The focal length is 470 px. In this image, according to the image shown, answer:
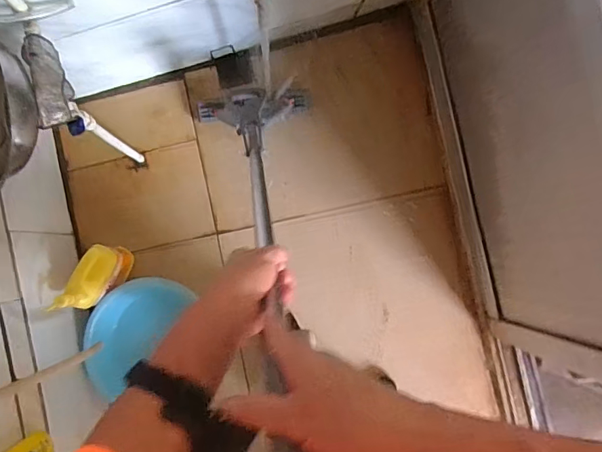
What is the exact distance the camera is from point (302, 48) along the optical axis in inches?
47.93

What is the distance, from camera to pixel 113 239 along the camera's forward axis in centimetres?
122.9

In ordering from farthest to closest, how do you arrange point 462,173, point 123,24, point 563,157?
point 462,173, point 123,24, point 563,157

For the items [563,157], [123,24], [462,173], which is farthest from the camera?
[462,173]

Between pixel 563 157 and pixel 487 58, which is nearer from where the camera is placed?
pixel 563 157

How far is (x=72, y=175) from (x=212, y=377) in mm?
1035

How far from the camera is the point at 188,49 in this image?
1135 millimetres

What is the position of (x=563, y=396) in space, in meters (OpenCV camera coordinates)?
(0.640, 0.427, 1.262)

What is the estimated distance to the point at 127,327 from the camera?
3.709 feet

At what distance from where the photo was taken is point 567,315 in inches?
33.73

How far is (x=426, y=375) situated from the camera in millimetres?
1172

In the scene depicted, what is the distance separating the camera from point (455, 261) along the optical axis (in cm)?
122.3

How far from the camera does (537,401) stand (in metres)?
1.18

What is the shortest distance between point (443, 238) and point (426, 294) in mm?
151

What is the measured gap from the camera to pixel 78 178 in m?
1.20

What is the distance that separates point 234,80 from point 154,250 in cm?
49.3

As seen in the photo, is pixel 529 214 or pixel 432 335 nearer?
pixel 529 214

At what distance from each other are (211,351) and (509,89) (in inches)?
30.44

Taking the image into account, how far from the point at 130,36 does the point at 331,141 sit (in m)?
0.52

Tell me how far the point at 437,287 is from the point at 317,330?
30.6cm

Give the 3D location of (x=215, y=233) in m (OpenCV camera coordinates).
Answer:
(-0.229, 0.019, 1.207)

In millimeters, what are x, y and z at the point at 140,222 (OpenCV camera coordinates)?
(-441, -8, 1237)

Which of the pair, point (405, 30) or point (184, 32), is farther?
point (405, 30)
